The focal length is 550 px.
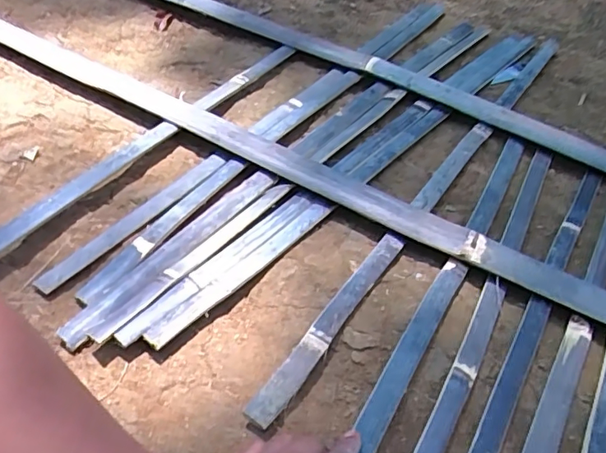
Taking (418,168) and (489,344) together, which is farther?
(418,168)

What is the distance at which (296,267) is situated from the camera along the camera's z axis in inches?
23.82

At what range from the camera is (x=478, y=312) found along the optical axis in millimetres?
571

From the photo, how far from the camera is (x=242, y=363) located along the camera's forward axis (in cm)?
52.9

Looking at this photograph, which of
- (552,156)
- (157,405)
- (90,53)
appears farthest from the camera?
(90,53)

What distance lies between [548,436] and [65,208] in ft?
1.803

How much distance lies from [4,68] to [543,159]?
0.804 m

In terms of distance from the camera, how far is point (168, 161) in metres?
0.715

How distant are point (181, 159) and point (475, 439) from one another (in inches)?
18.77

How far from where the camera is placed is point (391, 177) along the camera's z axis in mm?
737

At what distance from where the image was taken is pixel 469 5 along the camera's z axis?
116.1cm

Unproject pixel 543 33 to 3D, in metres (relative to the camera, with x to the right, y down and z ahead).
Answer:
(0.474, -0.382, 1.085)

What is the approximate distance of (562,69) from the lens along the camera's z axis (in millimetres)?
982

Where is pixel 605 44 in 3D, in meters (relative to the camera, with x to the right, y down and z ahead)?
(0.594, -0.357, 1.078)

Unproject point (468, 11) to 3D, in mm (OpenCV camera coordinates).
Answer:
(341, -443, 1135)

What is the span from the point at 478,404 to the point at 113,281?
0.379 metres

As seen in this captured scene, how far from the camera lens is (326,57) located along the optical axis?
90.2 cm

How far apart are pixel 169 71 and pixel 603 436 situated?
75.6cm

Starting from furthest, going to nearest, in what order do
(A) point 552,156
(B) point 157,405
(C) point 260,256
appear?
(A) point 552,156 → (C) point 260,256 → (B) point 157,405

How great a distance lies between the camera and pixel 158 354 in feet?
1.723

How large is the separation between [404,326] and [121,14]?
2.544 feet

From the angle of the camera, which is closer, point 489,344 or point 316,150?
point 489,344

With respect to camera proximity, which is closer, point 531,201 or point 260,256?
point 260,256
